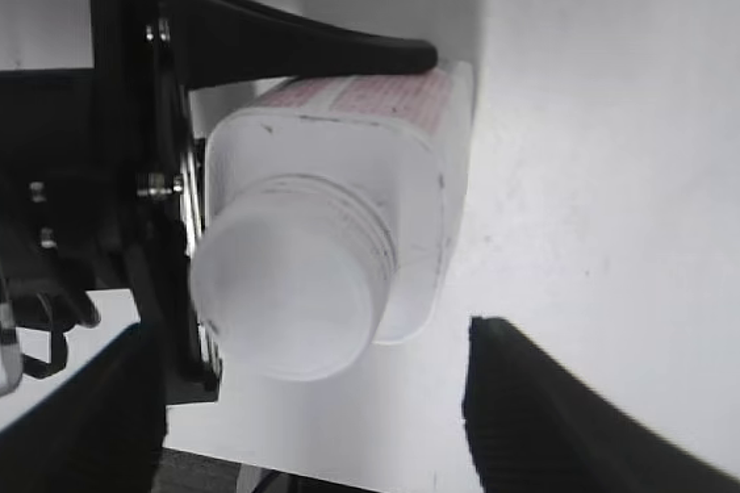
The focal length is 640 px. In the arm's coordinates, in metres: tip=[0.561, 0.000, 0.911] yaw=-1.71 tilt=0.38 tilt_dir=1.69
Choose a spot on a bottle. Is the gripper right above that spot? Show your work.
Bottle: pixel (405, 166)
Where the gripper would land: (321, 359)
Gap right in the picture ≈ 0.007 m
Gap up in the picture ≈ 0.027 m
Picture right, in the arm's axes = (cos(yaw), sin(yaw)) = (cos(-1.71), sin(-1.71)) = (-0.139, -0.990)
Picture up, in the arm's axes = (-sin(yaw), cos(yaw)) = (0.990, -0.139)
Move = gap right × picture right + gap up × picture up = 0.007 × (-0.139, -0.990) + 0.027 × (0.990, -0.139) = (0.026, -0.011) m
Target = tip + move = (0.561, 0.000) + (0.026, -0.011) = (0.587, -0.011) m
Length of the move = √(0.026² + (-0.011)²) = 0.028 m
Lined up (within 0.02 m)? 0.028 ≥ 0.02, so no
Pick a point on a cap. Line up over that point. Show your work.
Cap: pixel (287, 289)
Where the gripper would land: (321, 359)
Gap right in the picture ≈ -0.007 m
Gap up in the picture ≈ 0.013 m
Picture right, in the arm's axes = (cos(yaw), sin(yaw)) = (cos(-1.71), sin(-1.71)) = (-0.139, -0.990)
Picture up, in the arm's axes = (-sin(yaw), cos(yaw)) = (0.990, -0.139)
Move = gap right × picture right + gap up × picture up = -0.007 × (-0.139, -0.990) + 0.013 × (0.990, -0.139) = (0.014, 0.005) m
Target = tip + move = (0.561, 0.000) + (0.014, 0.005) = (0.575, 0.005) m
Length of the move = √(0.014² + 0.005²) = 0.015 m
Lined up to begin with (within 0.02 m)? 0.015 < 0.02, so yes
